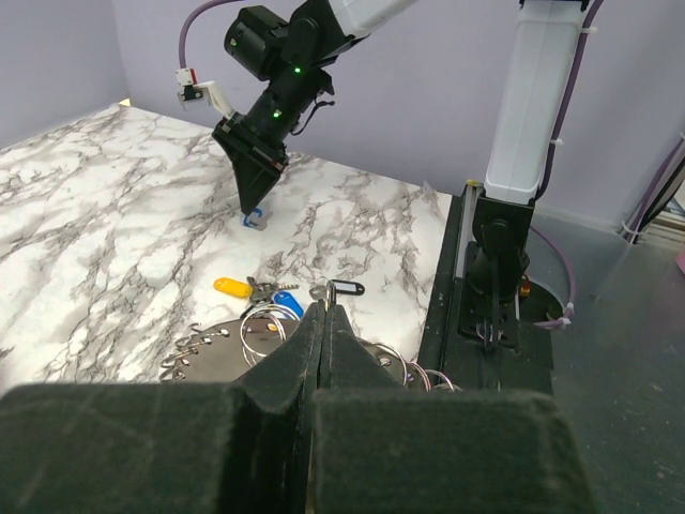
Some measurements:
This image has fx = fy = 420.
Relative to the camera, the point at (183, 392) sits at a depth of 3 cm.
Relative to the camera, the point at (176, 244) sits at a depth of 55 cm.
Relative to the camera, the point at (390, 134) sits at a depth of 79 cm.
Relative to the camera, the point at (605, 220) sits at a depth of 76 cm.
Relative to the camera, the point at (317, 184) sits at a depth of 72 cm.
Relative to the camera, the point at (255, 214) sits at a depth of 63 cm.
